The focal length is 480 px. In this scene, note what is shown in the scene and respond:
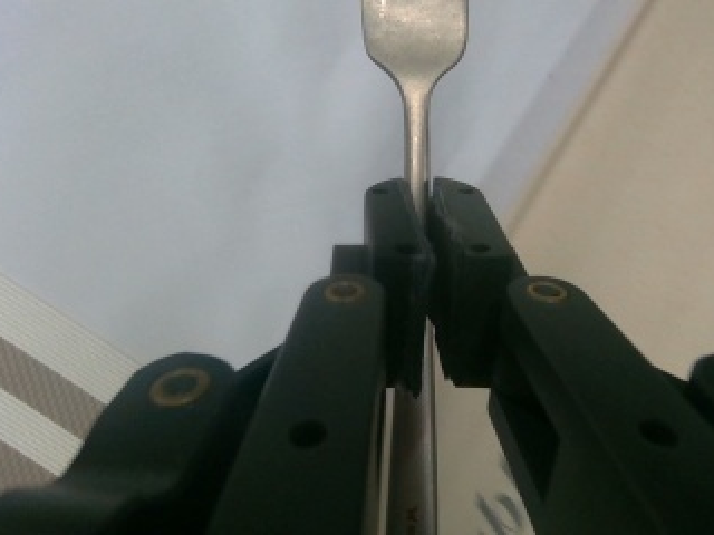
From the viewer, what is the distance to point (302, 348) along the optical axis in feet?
0.22

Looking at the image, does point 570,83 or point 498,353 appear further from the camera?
point 570,83

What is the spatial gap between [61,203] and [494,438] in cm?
15.2

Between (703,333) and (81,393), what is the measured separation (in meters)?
0.19

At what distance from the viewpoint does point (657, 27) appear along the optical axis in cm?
15.9

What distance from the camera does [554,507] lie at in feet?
0.21

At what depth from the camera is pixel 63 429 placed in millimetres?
144

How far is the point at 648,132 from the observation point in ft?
0.50

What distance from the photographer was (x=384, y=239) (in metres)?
0.09

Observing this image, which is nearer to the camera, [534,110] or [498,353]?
[498,353]

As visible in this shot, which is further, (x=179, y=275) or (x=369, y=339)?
(x=179, y=275)

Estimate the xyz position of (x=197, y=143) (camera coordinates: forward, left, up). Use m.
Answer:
(0.159, 0.051, 0.040)

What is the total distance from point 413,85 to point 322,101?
53mm

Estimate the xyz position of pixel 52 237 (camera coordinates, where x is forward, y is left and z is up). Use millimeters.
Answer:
(154, 94, 9)

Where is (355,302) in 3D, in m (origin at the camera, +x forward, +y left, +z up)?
(0.078, 0.000, -0.006)

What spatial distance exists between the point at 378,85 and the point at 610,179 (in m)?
0.08

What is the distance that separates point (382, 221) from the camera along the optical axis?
9.6 cm

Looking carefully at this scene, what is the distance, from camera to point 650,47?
158mm

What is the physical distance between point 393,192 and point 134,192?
0.09m

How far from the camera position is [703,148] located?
154mm

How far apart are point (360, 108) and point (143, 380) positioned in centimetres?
12.3
